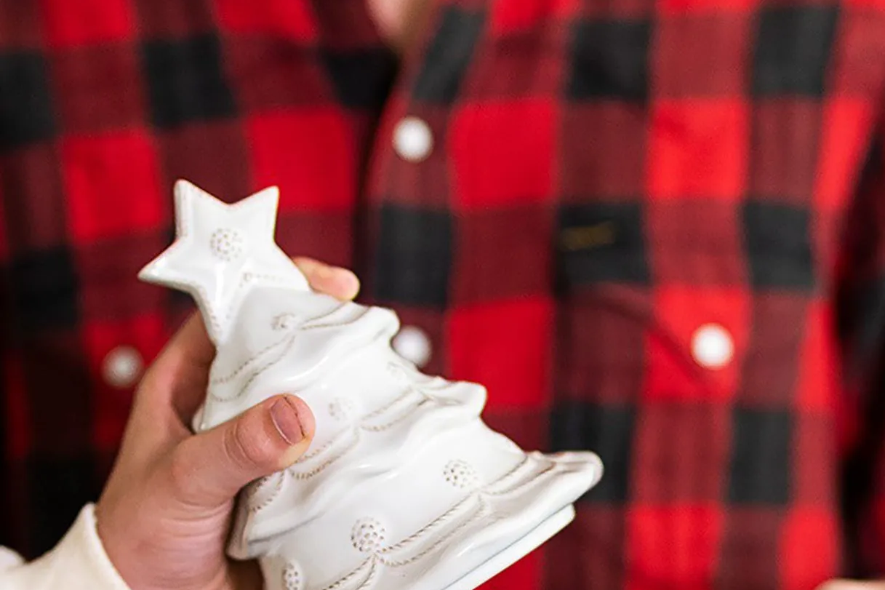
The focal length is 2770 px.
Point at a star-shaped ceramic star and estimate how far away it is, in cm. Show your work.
Pixel: (223, 254)
Opposite edges: (183, 289), (278, 197)
Apparent span = √((278 − 183)² + (289 − 197)²) = 132 px
Physical span ≈ 4.3 cm
Distance = focal length × physical span ÷ apparent span = 2770 × 4.3 ÷ 132 = 90.2 cm
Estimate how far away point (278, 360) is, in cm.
88.2
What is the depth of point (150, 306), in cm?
120.9
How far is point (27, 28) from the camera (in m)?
1.209
